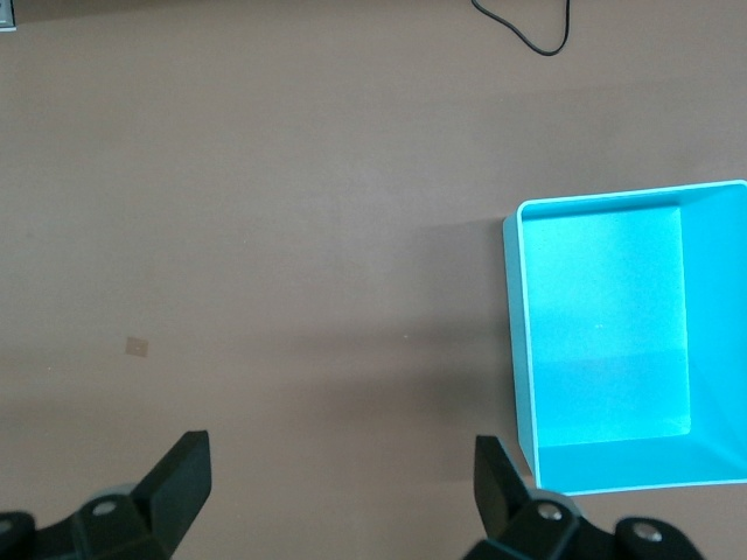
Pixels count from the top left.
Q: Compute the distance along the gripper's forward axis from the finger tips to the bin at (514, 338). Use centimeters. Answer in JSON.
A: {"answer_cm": 38.3}
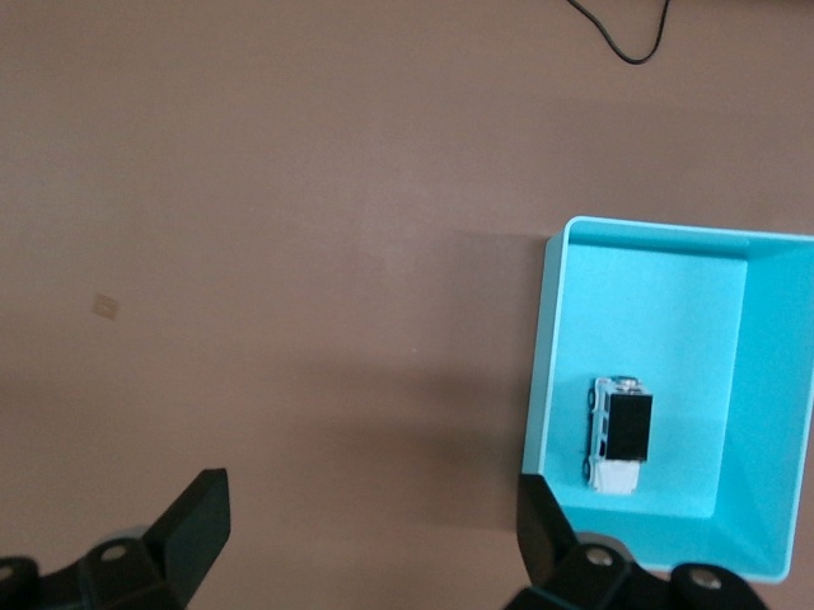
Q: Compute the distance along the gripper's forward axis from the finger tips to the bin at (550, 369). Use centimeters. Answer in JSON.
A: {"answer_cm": 28.3}
